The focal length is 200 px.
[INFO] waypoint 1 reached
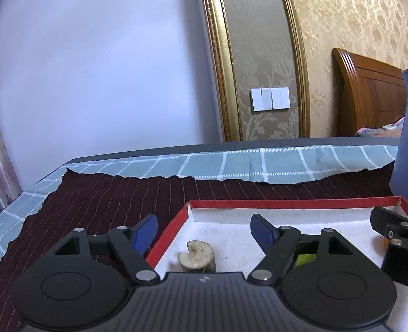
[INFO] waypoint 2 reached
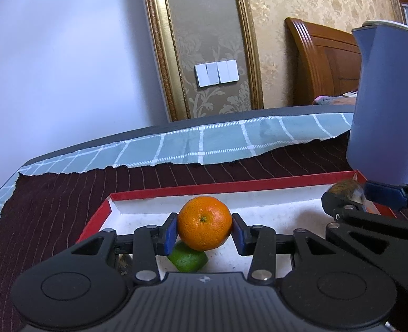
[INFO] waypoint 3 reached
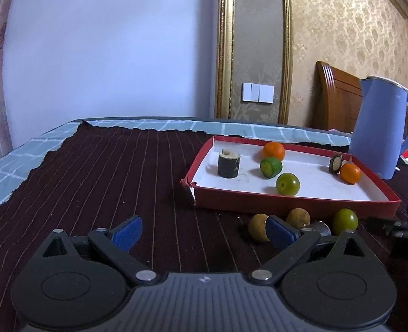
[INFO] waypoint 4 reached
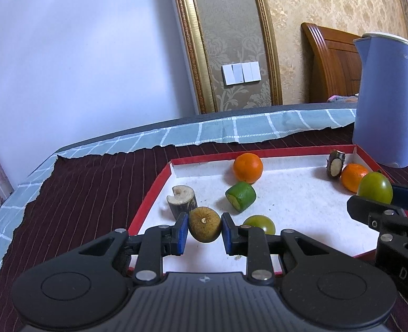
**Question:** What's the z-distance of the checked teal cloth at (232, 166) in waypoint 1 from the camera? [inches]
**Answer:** approximately 16.8 in

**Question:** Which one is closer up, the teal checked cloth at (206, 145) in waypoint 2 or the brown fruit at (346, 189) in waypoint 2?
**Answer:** the brown fruit

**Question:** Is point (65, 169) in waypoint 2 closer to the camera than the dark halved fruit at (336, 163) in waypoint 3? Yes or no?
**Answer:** no

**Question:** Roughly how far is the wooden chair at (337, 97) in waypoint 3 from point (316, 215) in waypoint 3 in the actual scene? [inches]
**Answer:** approximately 43.0 in

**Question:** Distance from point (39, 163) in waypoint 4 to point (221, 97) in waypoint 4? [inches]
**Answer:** approximately 41.3 in

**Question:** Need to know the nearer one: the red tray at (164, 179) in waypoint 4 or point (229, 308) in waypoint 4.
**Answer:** point (229, 308) in waypoint 4

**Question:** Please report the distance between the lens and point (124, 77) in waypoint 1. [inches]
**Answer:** approximately 29.6 in

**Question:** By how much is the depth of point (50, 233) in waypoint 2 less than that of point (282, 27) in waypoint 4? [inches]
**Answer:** 21.1 in

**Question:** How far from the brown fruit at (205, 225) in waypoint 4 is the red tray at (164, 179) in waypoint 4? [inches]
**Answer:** approximately 6.3 in

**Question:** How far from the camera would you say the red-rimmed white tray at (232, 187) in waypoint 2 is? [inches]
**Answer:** approximately 8.4 in

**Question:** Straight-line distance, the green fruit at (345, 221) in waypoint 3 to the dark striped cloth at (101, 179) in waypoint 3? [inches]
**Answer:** approximately 13.5 in

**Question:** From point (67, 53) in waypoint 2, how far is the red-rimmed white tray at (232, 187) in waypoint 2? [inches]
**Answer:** approximately 33.7 in

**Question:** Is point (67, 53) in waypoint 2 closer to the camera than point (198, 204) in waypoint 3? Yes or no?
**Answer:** no

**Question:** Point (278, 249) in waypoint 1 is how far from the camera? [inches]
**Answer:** approximately 3.0 in

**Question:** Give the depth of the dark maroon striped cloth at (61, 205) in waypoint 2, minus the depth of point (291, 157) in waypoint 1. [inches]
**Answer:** -5.3 in

